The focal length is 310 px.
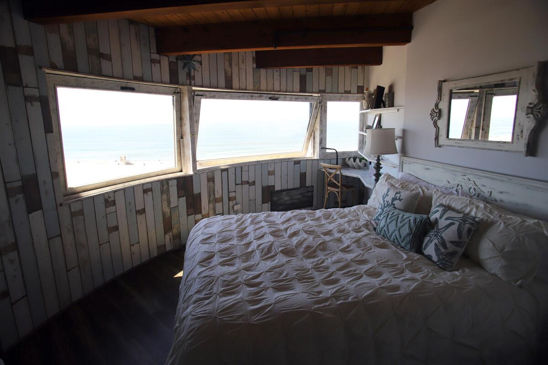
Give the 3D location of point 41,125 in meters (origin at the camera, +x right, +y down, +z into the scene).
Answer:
(-1.74, -0.43, 2.30)

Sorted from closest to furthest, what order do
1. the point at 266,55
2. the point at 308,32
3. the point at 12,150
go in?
the point at 12,150 → the point at 308,32 → the point at 266,55

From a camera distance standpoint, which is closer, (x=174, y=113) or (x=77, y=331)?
(x=77, y=331)

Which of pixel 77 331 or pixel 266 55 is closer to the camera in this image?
pixel 77 331

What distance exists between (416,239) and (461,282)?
460 millimetres

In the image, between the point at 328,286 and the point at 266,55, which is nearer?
the point at 328,286

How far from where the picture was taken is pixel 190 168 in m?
3.75

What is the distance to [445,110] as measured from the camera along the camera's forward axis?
2.78m

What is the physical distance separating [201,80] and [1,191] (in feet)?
7.40

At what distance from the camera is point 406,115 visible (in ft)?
11.1

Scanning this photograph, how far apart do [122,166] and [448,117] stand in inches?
126

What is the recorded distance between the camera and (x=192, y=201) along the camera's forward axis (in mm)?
3816

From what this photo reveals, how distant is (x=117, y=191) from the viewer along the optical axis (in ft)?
9.73

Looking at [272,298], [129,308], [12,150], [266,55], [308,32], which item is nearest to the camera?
[272,298]

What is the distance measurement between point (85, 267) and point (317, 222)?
2.07m

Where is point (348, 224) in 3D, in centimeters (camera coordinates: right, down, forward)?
(64, 36, 265)

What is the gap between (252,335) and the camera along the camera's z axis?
1424 mm

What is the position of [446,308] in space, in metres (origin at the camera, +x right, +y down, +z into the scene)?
(0.88, 0.65, 1.58)

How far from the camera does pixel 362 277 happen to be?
5.97 feet

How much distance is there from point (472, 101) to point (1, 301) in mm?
3740

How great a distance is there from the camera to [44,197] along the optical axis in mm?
2332

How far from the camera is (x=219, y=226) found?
2.58m

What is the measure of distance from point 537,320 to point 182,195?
330cm
